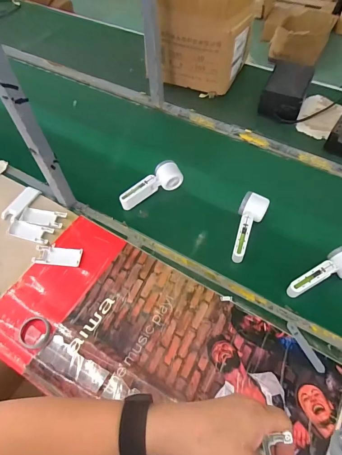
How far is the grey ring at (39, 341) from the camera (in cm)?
60.4
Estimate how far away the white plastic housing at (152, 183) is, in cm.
77.9
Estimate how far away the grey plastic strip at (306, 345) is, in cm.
57.7
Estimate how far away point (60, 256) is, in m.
0.691
